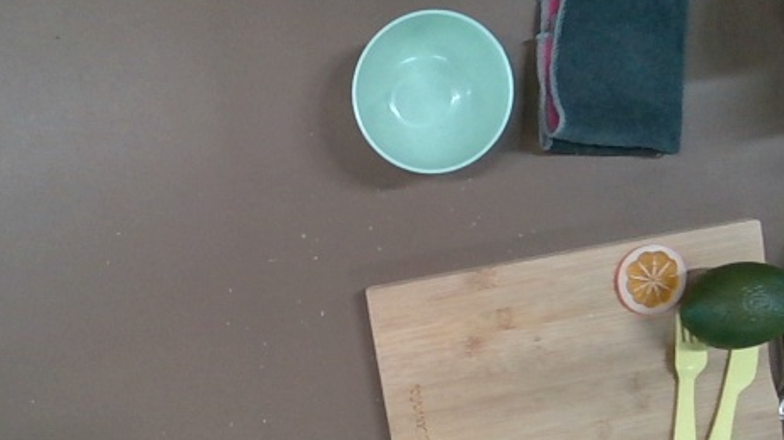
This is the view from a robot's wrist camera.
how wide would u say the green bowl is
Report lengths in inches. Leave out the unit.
4.7
